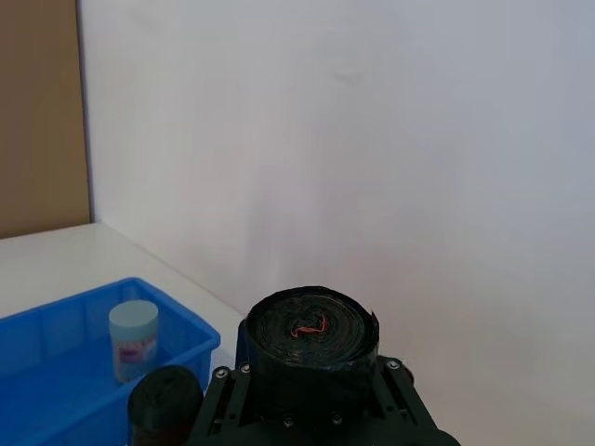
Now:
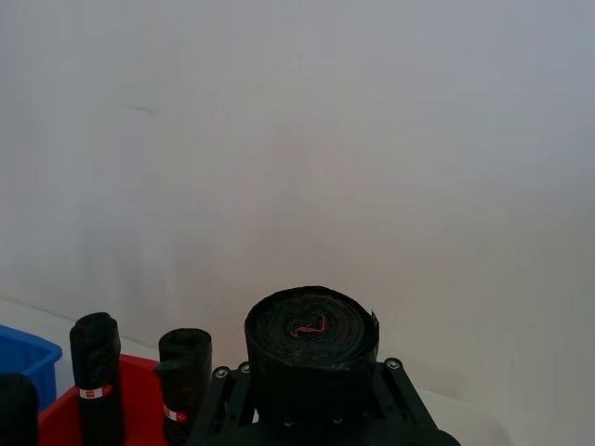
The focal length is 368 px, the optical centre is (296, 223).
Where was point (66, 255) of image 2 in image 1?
[232, 237]
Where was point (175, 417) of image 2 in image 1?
out of view
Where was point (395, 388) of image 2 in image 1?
on the gripper
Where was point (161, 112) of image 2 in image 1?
[363, 82]
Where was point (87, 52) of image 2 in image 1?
[290, 16]
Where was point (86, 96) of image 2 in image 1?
[280, 66]
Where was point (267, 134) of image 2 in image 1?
[512, 108]
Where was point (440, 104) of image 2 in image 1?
out of view
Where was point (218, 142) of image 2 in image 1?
[434, 119]
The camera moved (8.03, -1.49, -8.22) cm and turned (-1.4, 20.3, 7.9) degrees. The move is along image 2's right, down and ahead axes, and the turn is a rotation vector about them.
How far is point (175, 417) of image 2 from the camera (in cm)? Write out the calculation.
Match in image 1: out of view, so can't triangulate
Depth ~ 33.6 cm
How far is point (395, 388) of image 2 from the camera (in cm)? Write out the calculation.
Match in image 1: it moves with the camera, so can't triangulate
Depth ~ 13.4 cm
